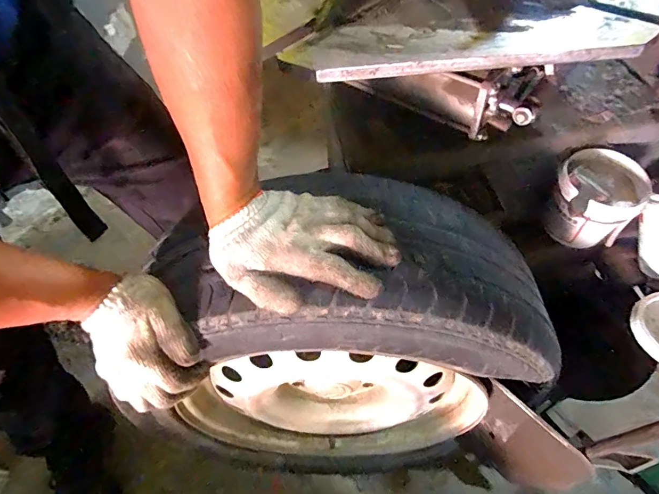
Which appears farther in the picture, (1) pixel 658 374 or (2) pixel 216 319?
(1) pixel 658 374

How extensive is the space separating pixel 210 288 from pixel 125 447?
0.68 meters

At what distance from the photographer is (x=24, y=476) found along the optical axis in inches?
36.56

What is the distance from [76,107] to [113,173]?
0.09 m

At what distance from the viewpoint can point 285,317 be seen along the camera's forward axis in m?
0.38

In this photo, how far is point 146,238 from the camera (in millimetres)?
1274

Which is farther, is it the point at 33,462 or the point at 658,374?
the point at 33,462

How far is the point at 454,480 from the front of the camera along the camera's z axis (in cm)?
81.2

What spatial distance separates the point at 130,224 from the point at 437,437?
1037 mm

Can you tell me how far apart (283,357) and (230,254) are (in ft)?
0.62

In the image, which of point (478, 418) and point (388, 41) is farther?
point (478, 418)

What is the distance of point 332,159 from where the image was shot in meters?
0.68

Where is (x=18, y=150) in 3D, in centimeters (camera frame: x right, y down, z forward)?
(-33.7, -10.4, 46.4)

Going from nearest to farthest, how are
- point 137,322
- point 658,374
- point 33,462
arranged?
1. point 137,322
2. point 658,374
3. point 33,462

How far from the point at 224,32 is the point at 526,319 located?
15.99 inches

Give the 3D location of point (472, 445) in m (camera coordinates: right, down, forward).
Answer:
(0.300, 0.415, 0.849)

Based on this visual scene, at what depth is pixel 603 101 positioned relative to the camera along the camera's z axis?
2.247 ft

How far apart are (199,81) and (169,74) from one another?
2.8cm

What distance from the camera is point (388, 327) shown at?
0.39m

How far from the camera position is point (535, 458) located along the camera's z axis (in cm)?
58.3

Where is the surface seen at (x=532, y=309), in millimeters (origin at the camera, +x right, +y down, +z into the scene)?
(237, 73, 472)

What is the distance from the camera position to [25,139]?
469mm

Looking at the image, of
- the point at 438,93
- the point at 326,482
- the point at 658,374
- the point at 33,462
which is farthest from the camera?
the point at 33,462
